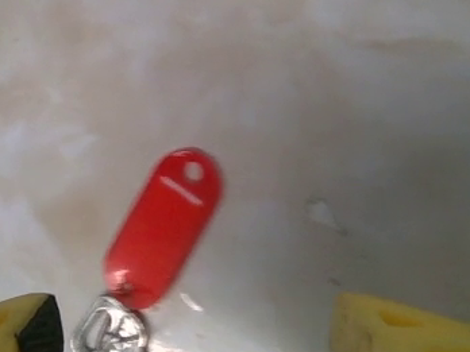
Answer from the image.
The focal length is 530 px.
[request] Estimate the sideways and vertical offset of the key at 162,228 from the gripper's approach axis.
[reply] Left: 0.9 cm, down: 2.0 cm
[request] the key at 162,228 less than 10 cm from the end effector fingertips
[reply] Yes
